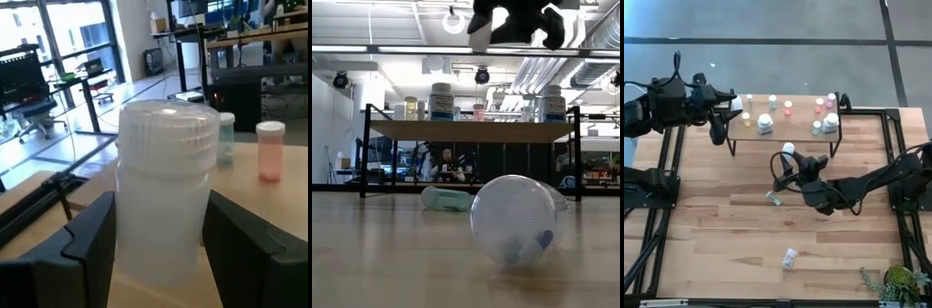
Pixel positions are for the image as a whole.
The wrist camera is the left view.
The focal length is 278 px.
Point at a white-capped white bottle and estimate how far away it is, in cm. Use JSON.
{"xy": [164, 171], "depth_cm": 8.2}
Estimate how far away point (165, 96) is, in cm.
420.5
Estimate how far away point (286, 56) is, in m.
2.83
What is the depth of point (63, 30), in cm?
435.6
